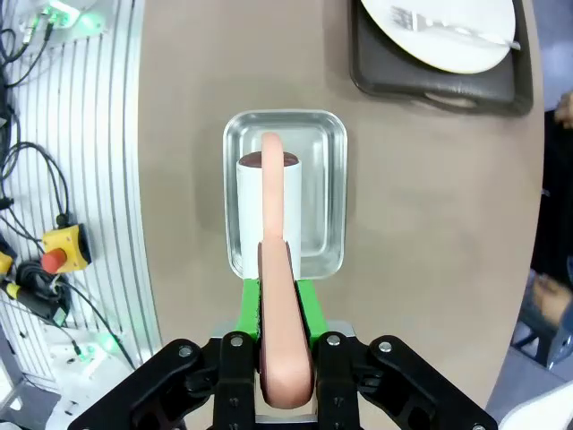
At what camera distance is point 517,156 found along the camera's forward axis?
1.305 feet

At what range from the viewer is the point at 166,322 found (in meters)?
0.422

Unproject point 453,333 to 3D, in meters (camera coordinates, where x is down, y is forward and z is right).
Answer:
(0.183, 0.454, 0.266)

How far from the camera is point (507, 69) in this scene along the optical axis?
0.366m

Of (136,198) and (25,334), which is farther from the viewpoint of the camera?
(25,334)

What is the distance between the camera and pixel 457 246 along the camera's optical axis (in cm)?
42.1

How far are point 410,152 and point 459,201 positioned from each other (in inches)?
4.02

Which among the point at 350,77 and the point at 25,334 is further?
the point at 25,334

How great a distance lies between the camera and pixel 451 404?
0.235ft

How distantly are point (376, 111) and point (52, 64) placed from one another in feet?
1.944

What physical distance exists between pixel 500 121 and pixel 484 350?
38.5 centimetres

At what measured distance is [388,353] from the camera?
3.79 inches

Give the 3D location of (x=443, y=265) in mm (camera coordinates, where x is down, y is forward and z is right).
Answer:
(66, 426, 222)

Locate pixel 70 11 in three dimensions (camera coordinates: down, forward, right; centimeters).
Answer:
(-37.4, 40.1, -39.1)

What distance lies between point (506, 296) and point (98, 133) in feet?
2.475

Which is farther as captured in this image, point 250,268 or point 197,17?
point 197,17

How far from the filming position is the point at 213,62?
35.5 cm

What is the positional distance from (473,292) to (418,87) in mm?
314

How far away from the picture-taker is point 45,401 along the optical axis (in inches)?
24.64

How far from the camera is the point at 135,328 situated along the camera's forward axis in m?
0.578

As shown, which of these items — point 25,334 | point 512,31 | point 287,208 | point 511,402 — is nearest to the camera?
point 287,208

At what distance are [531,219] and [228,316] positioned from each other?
49.0 centimetres

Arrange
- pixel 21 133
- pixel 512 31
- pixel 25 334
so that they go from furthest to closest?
pixel 25 334 > pixel 21 133 > pixel 512 31
